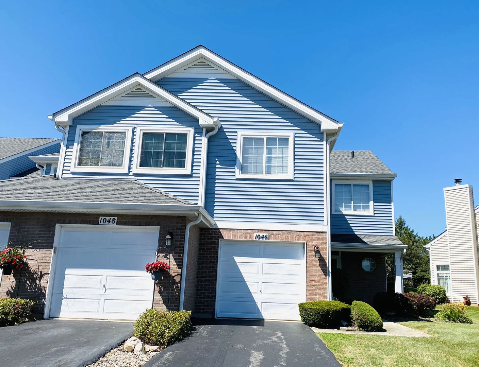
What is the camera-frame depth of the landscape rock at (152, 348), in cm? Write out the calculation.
Edges: (144, 347), (160, 349)
Actual span parallel to the image plane ≈ 30.7 cm
Span in pixels = √((160 - 144)² + (349 - 347)²) = 16 px
Focal length ≈ 390 px
Distance = focal length · actual span / span in pixels = 390 · 30.7 / 16 = 748.3 cm
